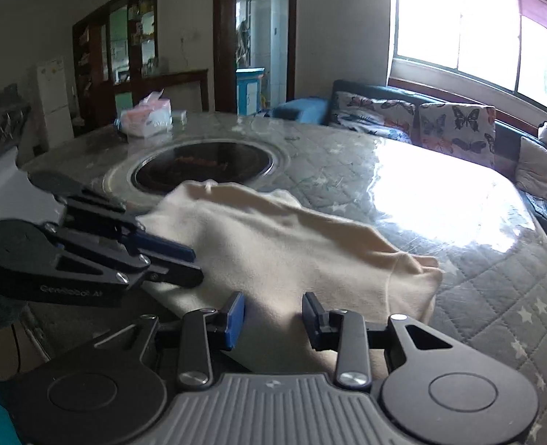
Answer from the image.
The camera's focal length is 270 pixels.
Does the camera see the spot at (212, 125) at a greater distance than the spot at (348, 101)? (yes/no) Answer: No.
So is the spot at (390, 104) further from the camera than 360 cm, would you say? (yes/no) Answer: No.
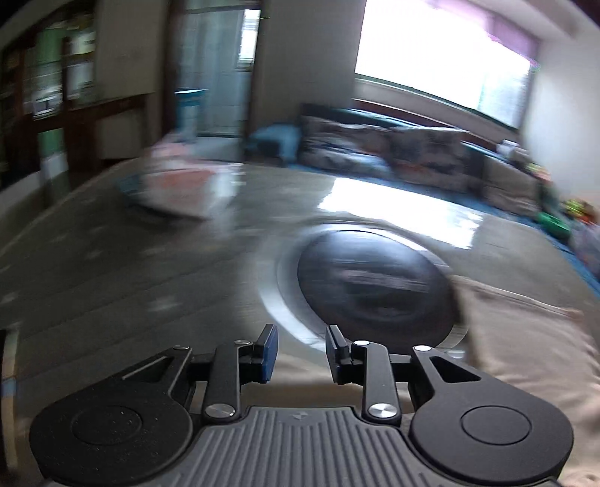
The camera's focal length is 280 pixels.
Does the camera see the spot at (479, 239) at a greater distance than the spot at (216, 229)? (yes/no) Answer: Yes.
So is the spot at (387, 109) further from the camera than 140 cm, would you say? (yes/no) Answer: Yes.
